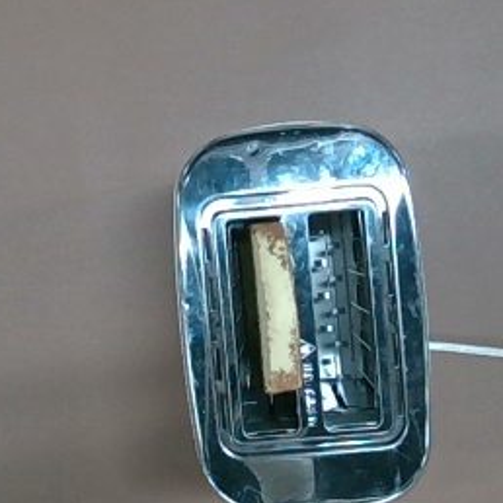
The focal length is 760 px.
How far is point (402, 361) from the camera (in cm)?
48.0
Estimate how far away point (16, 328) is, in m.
0.67
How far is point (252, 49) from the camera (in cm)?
65.2
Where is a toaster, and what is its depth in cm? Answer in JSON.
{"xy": [305, 316], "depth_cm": 48.1}
